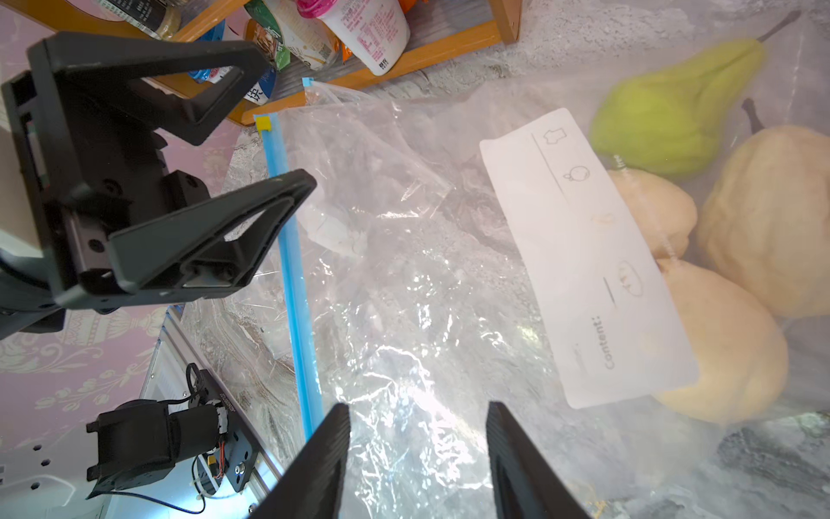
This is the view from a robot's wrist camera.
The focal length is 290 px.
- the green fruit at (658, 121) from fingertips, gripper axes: 14.4 cm to the right, 7.6 cm up, 12.7 cm forward.
